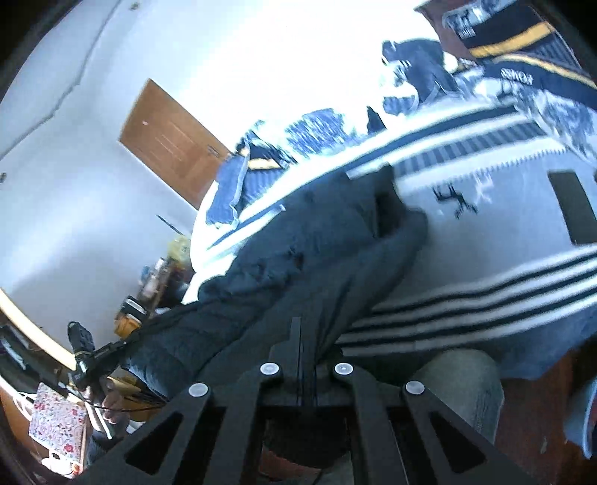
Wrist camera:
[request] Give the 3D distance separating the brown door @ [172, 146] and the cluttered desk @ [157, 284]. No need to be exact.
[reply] 162 centimetres.
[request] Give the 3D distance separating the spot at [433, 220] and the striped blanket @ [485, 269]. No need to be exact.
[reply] 14 centimetres.
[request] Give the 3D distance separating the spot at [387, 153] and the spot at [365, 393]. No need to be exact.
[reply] 70 centimetres.
